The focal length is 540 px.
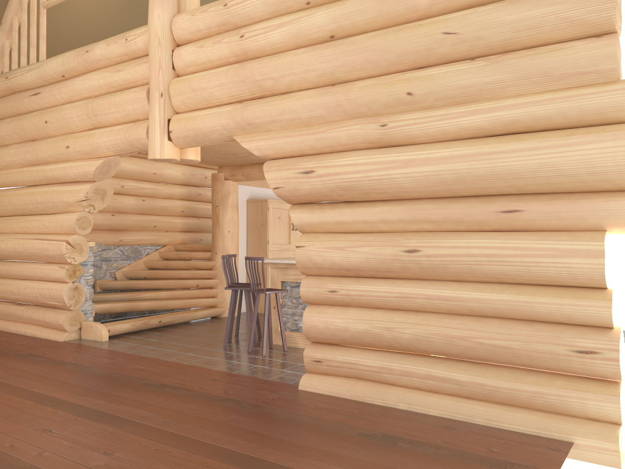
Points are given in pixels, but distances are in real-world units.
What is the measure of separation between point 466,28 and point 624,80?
1353mm

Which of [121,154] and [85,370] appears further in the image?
[121,154]

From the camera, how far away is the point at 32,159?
28.9ft

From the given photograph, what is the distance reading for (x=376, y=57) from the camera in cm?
529

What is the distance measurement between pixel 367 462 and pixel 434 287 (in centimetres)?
176

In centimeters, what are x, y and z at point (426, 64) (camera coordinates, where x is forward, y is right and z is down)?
(512, 108, -161)

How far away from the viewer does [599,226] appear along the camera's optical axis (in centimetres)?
428

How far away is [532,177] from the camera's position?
4.43 meters

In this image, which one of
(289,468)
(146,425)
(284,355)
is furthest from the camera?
(284,355)

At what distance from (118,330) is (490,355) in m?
6.07

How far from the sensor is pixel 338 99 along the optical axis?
5497 millimetres

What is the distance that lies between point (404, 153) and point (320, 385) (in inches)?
96.9

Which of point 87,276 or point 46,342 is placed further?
point 87,276

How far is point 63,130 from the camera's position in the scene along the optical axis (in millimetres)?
8463

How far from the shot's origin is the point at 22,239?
349 inches

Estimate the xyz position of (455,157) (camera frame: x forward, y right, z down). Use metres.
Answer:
(4.76, 1.26, -0.68)

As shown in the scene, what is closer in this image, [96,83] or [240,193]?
[96,83]

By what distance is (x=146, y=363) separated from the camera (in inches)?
268

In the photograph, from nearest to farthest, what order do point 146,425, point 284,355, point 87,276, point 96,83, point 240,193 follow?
1. point 146,425
2. point 284,355
3. point 96,83
4. point 87,276
5. point 240,193

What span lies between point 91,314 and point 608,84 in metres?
7.77

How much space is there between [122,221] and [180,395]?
5909mm

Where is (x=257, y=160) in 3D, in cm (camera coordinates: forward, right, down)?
(1011, -102, -139)

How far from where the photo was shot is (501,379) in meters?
4.57
